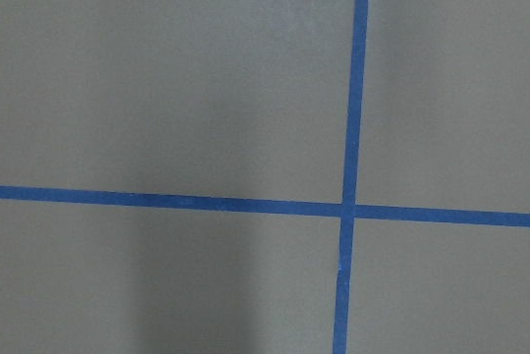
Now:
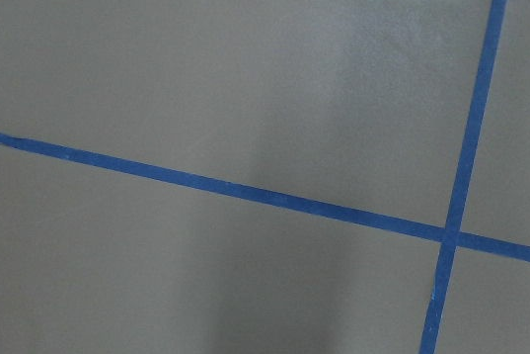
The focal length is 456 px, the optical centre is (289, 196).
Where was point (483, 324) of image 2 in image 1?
[386, 285]
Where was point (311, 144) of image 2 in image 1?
[206, 144]
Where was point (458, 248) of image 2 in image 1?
[356, 219]
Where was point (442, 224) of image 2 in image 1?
[339, 201]
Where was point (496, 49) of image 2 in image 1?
[366, 27]
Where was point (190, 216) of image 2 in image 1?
[101, 231]
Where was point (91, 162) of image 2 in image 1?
out of view
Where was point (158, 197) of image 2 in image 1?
[65, 218]
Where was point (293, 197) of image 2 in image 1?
[197, 197]
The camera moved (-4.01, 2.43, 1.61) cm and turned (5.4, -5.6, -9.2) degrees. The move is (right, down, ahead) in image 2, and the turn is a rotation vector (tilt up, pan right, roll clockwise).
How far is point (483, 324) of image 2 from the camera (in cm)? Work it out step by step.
Same point in image 1: (386, 285)
Lens distortion: small
Without the rotation = (386, 285) rotated by (-5.4, 5.6, 9.2) degrees = (417, 352)
Disparity in x = 417 - 483 = -66 px
Pixels from centre = 417 - 289 = 128 px
Depth = (focal length * move right - pixels from centre * move ahead) / disparity = (456 * (-4.01) - 128 * 1.61) / (-66) = (-1828.56 - 206.08) / (-66) = -2034.64 / (-66) = 30.8 cm
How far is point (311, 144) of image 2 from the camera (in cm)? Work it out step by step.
Same point in image 1: (206, 144)
Lens distortion: small
Without the rotation = (206, 144) rotated by (-5.4, 5.6, 9.2) degrees = (257, 179)
Disparity in x = 257 - 311 = -54 px
Pixels from centre = 257 - 289 = -32 px
Depth = (focal length * move right - pixels from centre * move ahead) / disparity = (456 * (-4.01) - (-32) * 1.61) / (-54) = (-1828.56 - (-51.52)) / (-54) = -1777.04 / (-54) = 32.9 cm
